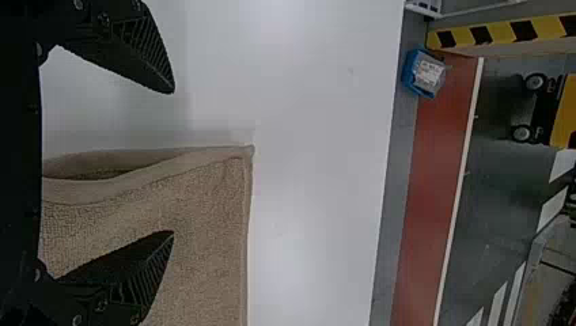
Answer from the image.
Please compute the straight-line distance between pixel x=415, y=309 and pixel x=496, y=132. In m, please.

1.959 meters.

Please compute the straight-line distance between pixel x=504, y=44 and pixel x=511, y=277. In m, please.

4.662 meters.

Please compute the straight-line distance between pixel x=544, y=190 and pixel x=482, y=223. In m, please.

2.627 meters.

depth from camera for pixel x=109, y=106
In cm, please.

19.4 centimeters.

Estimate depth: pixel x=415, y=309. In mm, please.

2690 millimeters.

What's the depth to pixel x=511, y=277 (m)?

4.681 meters.

